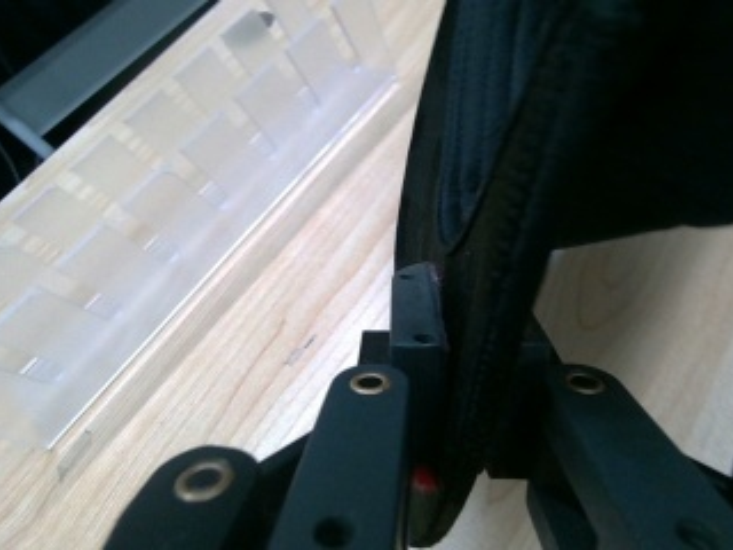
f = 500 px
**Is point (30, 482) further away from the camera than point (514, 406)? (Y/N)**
Y

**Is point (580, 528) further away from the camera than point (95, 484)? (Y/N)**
N

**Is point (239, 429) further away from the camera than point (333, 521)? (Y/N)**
Y

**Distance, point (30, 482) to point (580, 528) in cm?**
22.7 centimetres

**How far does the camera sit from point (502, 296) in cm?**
6.3 centimetres

